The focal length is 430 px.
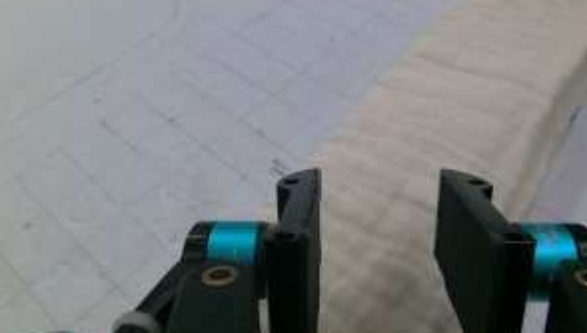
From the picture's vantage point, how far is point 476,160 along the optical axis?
133 millimetres

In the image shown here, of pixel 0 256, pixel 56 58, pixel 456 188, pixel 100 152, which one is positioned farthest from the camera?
pixel 56 58

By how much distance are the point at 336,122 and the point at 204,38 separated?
0.090 m

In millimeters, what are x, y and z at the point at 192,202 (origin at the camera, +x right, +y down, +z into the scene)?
(-37, 14, 168)

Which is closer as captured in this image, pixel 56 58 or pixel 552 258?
pixel 552 258

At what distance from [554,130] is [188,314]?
0.158 metres

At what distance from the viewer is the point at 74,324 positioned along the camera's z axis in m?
0.143

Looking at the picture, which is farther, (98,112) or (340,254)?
(98,112)

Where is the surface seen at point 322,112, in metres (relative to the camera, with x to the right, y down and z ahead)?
(0.013, -0.023, 0.190)

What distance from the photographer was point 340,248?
5.21 inches

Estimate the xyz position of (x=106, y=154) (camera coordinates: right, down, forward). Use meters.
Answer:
(-0.076, -0.005, 0.187)

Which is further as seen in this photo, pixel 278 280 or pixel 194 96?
pixel 194 96

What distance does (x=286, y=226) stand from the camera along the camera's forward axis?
0.075m

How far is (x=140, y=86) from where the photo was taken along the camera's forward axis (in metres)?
0.212

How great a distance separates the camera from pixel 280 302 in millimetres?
72

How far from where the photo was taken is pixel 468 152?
13.5cm

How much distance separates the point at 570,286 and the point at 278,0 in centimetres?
22.0

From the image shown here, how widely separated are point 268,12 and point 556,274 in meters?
0.209

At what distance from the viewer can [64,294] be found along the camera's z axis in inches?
5.91

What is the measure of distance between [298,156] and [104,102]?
0.096 metres

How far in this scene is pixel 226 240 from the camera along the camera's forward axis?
3.26 inches

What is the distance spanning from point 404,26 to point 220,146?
0.116 meters

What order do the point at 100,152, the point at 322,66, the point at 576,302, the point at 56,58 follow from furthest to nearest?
the point at 56,58, the point at 322,66, the point at 100,152, the point at 576,302
